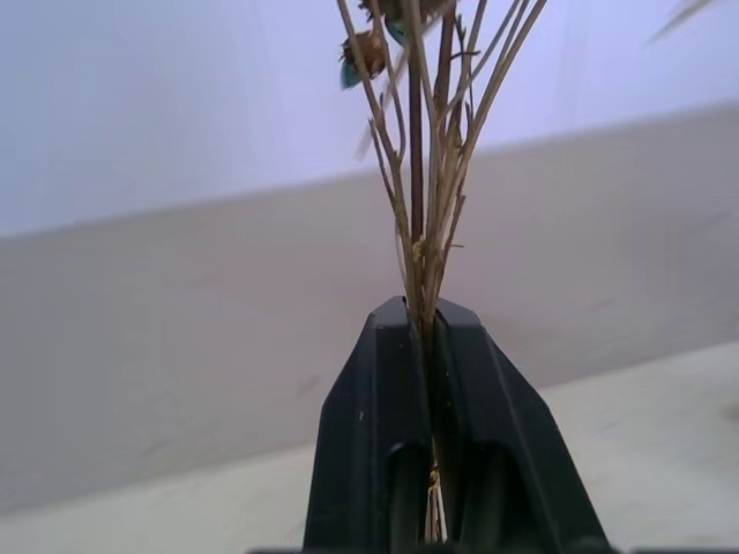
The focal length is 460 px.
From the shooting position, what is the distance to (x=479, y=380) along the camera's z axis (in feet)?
0.229

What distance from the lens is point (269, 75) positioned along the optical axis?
503 millimetres

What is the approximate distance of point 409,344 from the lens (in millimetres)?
76

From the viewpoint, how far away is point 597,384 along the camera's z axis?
1.103ft

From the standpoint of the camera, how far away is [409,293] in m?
0.090

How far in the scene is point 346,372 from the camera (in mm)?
74

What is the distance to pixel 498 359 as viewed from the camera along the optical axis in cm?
7.4

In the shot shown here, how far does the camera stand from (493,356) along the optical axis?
0.074 m

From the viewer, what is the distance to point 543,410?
0.225 ft
